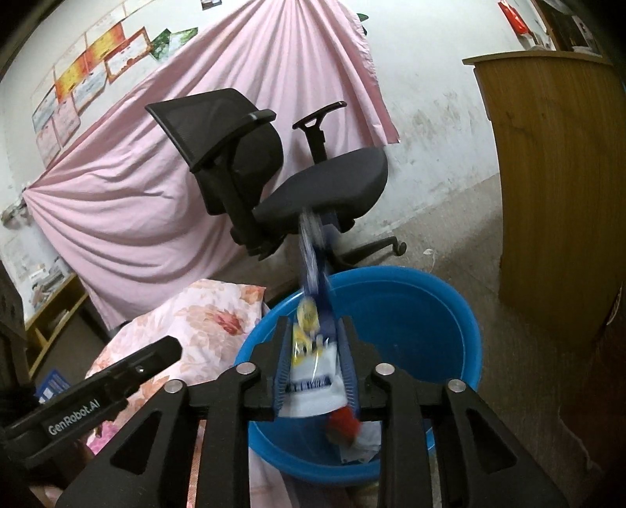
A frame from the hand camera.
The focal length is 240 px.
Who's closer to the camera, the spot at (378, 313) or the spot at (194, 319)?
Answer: the spot at (194, 319)
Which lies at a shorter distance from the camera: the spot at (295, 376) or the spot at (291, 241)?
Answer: the spot at (295, 376)
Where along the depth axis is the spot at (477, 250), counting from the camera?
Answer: approx. 853 millimeters
